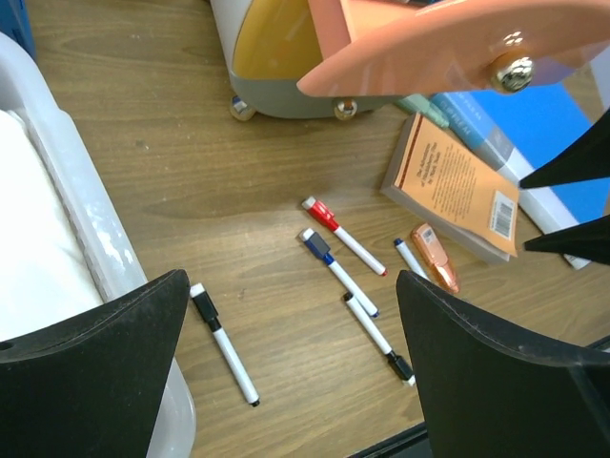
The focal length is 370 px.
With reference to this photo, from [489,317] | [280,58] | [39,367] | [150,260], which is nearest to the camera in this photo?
[39,367]

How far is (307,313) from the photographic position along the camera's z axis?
34.7cm

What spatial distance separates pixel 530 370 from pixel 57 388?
88 millimetres

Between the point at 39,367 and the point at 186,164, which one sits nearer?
the point at 39,367

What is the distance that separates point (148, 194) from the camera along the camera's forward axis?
0.309m

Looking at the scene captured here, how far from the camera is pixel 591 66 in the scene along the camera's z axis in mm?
649

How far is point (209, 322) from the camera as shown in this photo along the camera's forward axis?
302 millimetres

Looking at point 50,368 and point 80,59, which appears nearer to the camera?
point 50,368

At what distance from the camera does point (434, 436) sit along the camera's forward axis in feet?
0.359

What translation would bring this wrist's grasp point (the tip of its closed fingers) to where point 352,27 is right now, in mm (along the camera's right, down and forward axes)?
(26, -108, 11)

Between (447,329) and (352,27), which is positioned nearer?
(447,329)

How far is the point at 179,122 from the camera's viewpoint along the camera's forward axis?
33.1 centimetres

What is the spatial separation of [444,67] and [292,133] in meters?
0.207

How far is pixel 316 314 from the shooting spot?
351mm

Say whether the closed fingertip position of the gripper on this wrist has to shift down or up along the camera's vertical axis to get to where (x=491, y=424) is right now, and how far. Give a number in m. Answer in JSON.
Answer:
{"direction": "down", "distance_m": 0.020}

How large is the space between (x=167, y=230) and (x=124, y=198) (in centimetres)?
4.2

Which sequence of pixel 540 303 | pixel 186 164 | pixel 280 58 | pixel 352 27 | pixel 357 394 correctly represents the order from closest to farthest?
1. pixel 352 27
2. pixel 280 58
3. pixel 186 164
4. pixel 357 394
5. pixel 540 303

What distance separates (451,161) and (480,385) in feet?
1.285

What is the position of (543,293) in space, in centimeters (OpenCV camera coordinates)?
(31.1, 7.9, 48.7)

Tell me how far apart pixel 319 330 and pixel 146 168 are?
21.0cm

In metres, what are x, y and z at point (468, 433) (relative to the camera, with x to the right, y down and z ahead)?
(0.038, 0.047, 0.086)

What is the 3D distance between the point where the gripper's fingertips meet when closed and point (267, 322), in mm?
193

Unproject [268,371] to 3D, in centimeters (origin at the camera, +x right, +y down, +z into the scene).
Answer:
(-3.4, 11.9, 32.2)

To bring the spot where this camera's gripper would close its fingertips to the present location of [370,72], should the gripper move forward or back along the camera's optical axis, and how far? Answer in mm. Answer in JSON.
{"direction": "forward", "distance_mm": 24}

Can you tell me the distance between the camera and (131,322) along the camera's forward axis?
4.05 inches

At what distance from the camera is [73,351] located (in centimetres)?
7.8

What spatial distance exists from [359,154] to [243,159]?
130 millimetres
